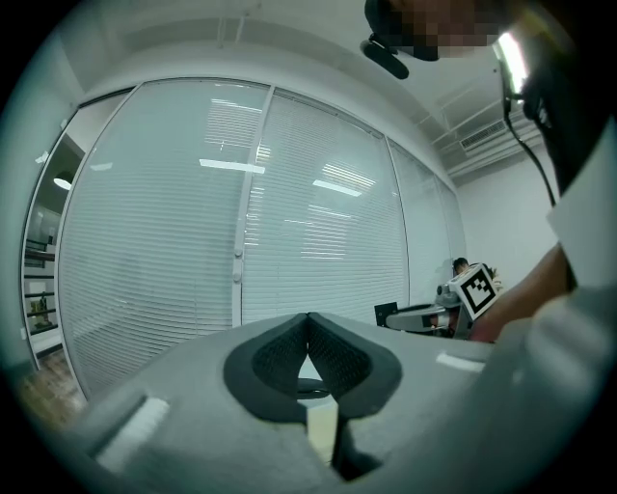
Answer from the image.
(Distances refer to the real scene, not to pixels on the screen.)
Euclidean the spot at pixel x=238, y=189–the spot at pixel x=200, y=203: 0.17 metres.
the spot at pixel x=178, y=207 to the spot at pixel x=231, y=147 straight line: 0.38 metres.
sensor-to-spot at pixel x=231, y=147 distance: 0.58 metres.
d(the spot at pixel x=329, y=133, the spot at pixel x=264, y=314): 1.14 metres.
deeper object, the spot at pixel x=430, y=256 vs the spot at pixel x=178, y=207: The spot at pixel x=430, y=256.
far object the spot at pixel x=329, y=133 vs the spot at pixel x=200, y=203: The spot at pixel x=329, y=133.
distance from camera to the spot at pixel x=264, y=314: 0.57 metres.
